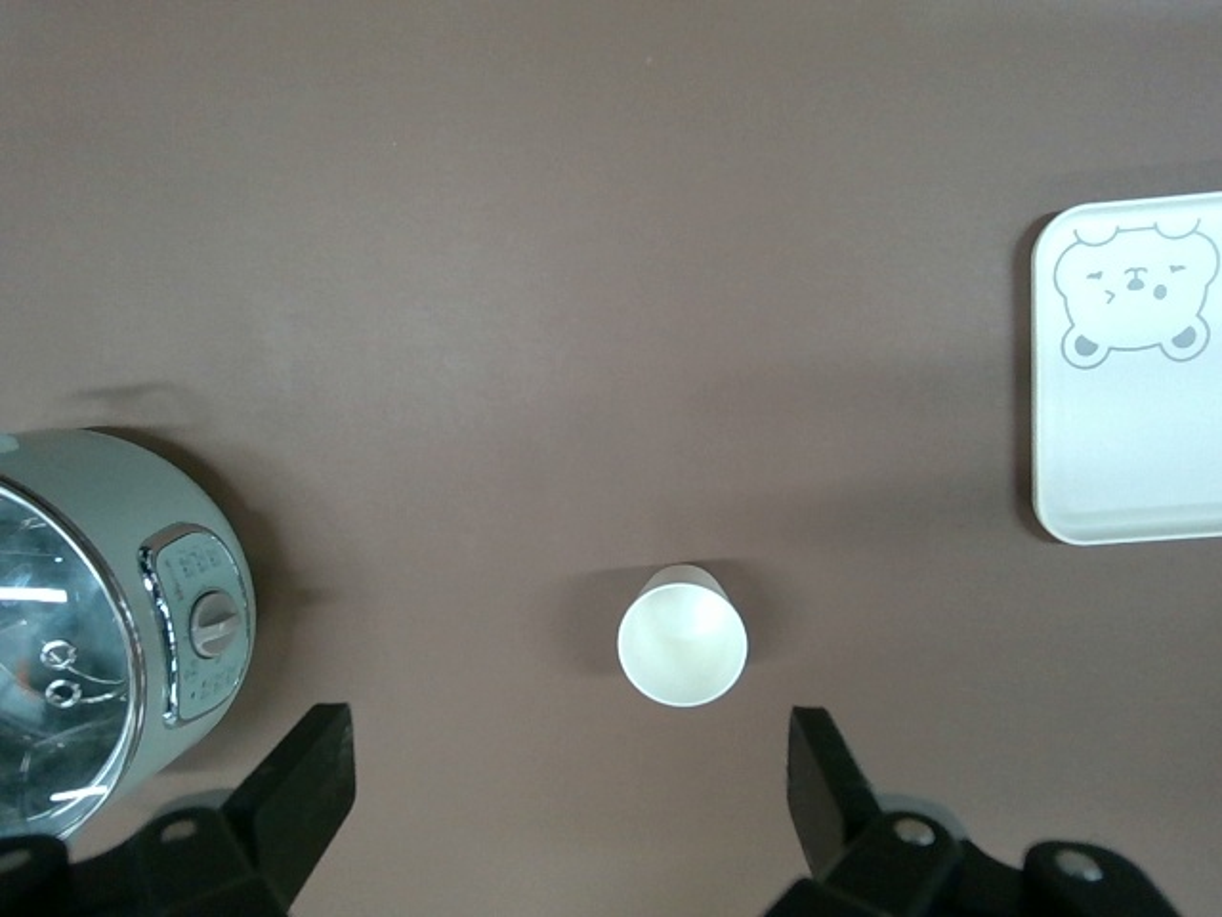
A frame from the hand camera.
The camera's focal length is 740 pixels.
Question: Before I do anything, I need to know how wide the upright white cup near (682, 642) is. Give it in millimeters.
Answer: Maybe 77 mm.

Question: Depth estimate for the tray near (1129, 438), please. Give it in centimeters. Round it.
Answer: Roughly 49 cm from the viewpoint.

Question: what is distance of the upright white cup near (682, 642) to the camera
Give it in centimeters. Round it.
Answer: The camera is 47 cm from the upright white cup near (682, 642).

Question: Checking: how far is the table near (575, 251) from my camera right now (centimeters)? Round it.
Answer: Looks like 49 cm.

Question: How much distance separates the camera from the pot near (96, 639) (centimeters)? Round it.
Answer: Approximately 46 cm.

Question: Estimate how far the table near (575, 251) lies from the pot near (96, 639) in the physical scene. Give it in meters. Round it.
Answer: Best guess: 0.39 m.

